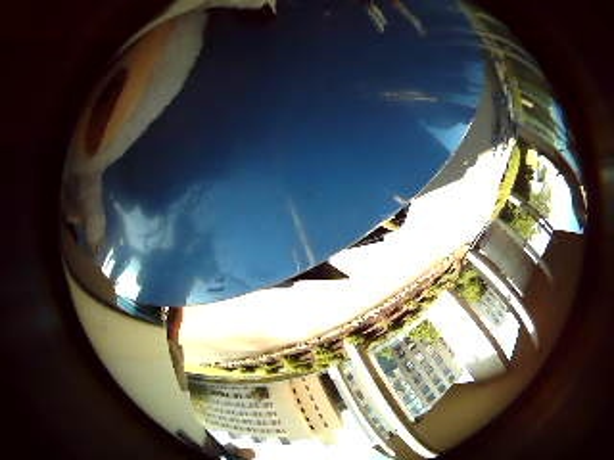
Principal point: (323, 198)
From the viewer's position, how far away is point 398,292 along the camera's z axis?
3.595 meters

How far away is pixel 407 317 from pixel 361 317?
8.488ft

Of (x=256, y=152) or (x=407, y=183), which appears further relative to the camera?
(x=407, y=183)

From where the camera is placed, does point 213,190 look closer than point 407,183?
Yes

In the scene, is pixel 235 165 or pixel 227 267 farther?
pixel 227 267

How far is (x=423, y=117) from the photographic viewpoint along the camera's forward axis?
0.303ft

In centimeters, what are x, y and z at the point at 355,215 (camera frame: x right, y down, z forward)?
(2.9, 0.3, 12.3)

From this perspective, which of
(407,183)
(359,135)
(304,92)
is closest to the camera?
(304,92)

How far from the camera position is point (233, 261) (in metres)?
0.101

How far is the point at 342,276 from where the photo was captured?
34.2 centimetres

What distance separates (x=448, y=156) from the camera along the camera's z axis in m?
0.130

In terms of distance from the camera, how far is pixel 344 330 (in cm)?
339.7

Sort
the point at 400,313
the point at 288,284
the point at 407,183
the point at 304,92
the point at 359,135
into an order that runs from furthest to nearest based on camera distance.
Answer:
the point at 400,313
the point at 288,284
the point at 407,183
the point at 359,135
the point at 304,92

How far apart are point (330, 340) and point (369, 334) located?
161.2 cm

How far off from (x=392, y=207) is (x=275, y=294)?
1.663 m

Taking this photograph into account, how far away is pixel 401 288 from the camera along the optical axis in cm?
355.0

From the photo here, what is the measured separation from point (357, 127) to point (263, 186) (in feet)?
0.227

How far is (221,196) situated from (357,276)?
2.220m

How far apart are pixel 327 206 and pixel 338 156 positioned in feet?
0.119

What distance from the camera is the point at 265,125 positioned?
0.212ft

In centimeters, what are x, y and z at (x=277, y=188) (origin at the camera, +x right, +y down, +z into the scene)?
(-2.7, -1.4, 8.5)

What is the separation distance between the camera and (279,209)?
93mm

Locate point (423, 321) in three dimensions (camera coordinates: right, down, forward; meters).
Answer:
(3.811, 4.076, 3.848)
